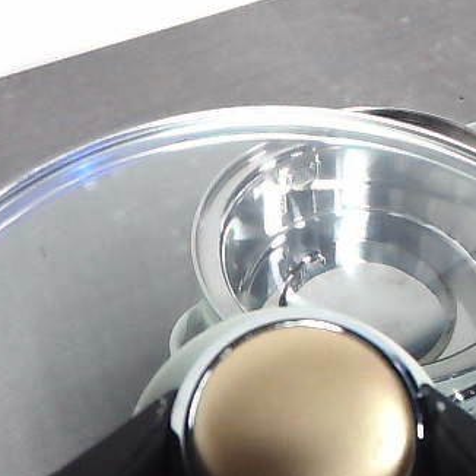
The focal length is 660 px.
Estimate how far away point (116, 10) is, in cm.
79.3
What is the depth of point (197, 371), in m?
0.11
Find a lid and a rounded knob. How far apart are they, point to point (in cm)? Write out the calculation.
Lid: at (15, 345), depth ≈ 55.7 cm
Rounded knob: at (304, 425), depth ≈ 10.7 cm
Offset across the image ≈ 24.1 cm
Depth offset = 55.7 - 10.7 = 45.0 cm
Straight-line distance = √(offset across the image² + depth offset²) = √(24.1² + 45.0²) = 51.0 cm
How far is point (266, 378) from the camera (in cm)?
11.0
